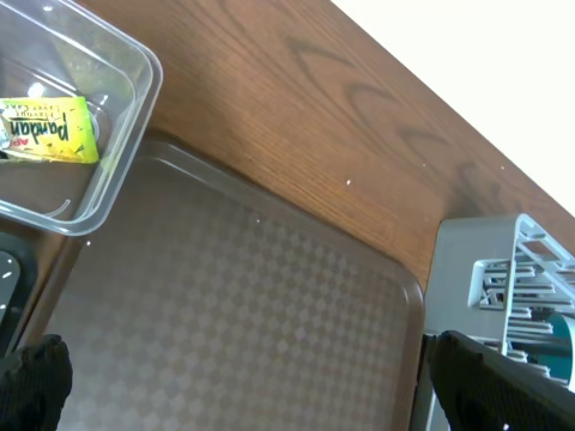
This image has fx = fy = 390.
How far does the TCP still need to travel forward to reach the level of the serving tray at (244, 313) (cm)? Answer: 22.0 centimeters
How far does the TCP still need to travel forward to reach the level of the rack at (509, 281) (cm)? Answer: 28.5 centimeters
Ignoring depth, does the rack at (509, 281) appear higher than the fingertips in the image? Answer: yes
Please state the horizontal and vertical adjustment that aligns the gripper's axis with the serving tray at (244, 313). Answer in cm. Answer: left 0.3 centimeters and down 17.3 centimeters
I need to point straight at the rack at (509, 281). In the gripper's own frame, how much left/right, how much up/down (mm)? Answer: right 293 millimeters and down 184 millimeters
